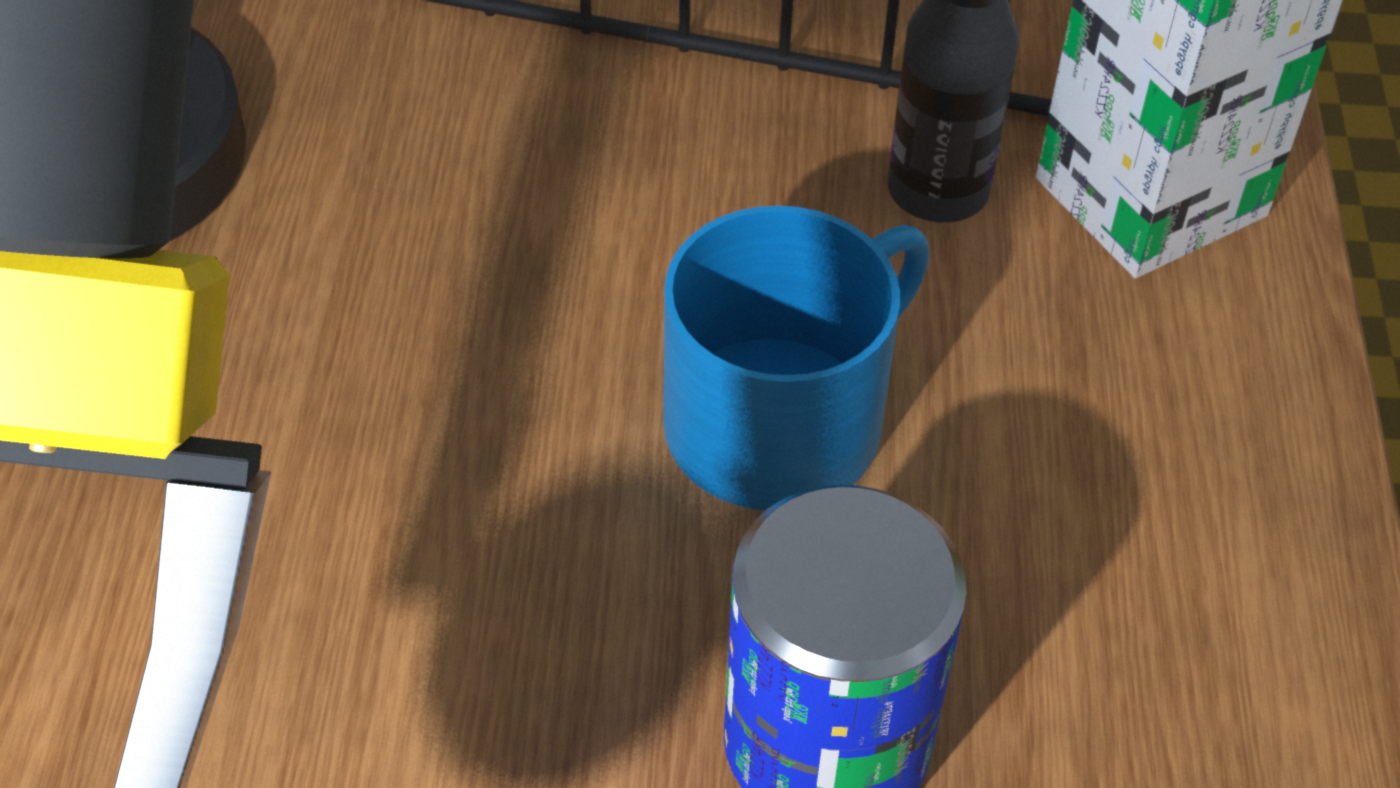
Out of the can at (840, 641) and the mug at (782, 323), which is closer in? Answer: the can
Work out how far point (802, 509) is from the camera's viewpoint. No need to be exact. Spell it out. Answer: sixty-four centimetres
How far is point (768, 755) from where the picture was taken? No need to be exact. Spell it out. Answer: sixty-six centimetres
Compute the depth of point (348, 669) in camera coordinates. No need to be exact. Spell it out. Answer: seventy-three centimetres
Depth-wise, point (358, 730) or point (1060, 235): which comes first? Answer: point (358, 730)
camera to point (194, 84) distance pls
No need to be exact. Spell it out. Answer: eighty-seven centimetres
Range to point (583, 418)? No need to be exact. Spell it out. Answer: eighty centimetres
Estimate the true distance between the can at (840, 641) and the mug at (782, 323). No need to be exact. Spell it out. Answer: twenty-three centimetres
